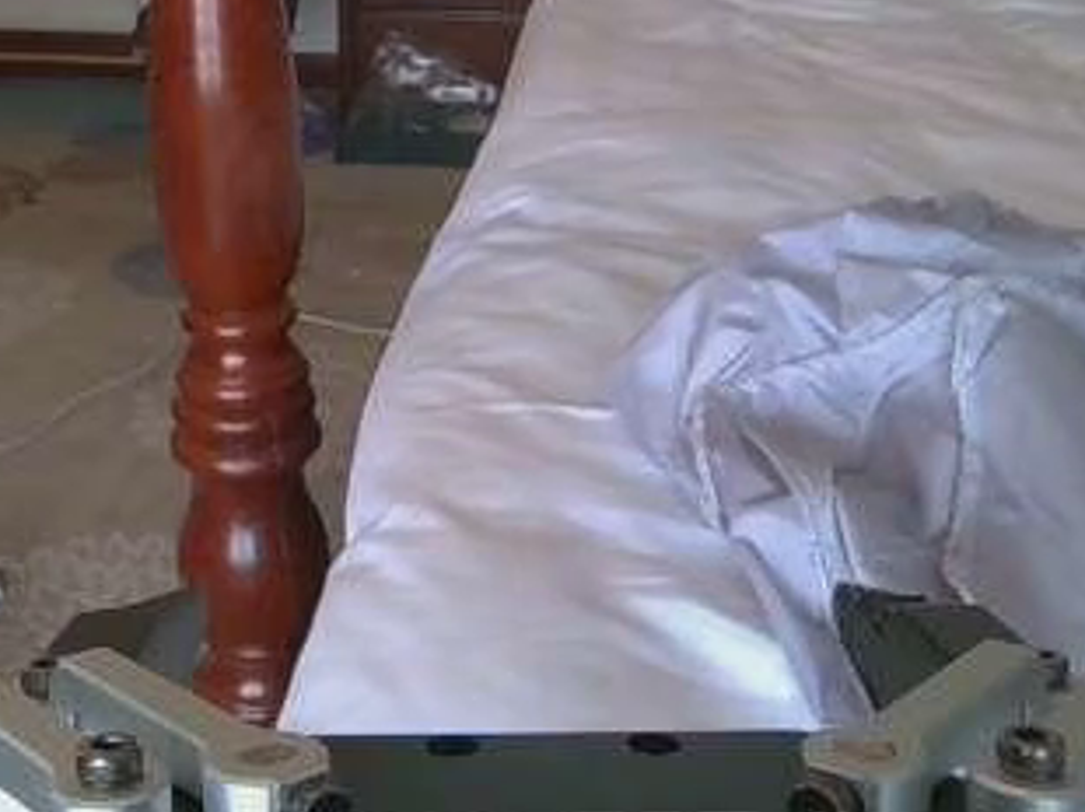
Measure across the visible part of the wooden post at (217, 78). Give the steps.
Physical span ≈ 8.6 cm
Opposite edges: (152, 83), (292, 74)
Span in pixels = sqrt((292 - 152)^2 + (83 - 74)^2) = 140 px
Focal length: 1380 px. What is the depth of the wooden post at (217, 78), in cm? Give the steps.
Depth = focal length * physical span / span in pixels = 1380 * 8.6 / 140 = 84.8 cm
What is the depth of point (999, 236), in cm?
55.7
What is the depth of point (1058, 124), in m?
1.033
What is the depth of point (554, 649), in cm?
41.0
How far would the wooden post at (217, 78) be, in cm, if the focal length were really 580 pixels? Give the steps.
Depth = focal length * physical span / span in pixels = 580 * 8.6 / 140 = 35.6 cm
